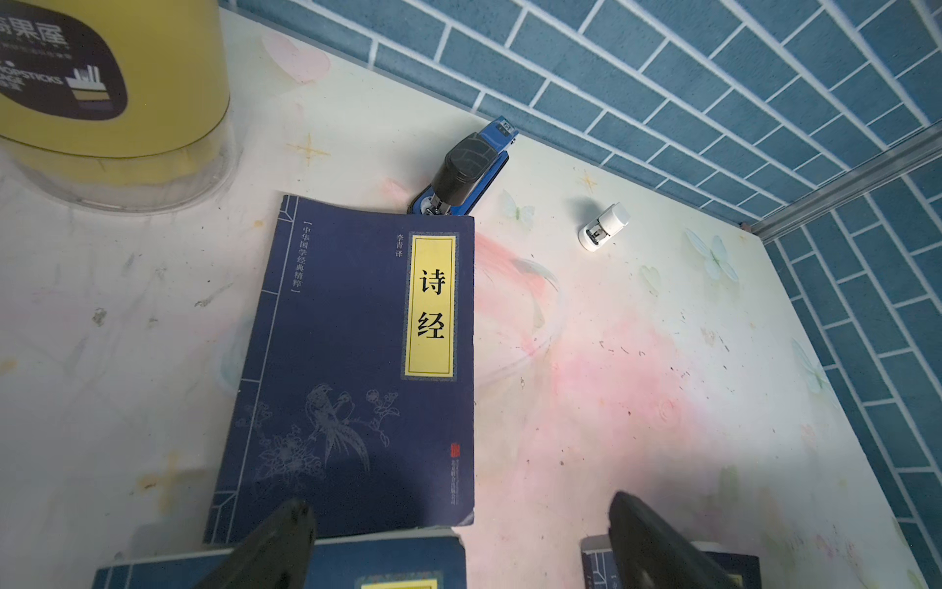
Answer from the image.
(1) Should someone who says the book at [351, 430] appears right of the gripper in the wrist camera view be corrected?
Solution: Yes.
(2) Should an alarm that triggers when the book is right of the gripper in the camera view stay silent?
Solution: Yes.
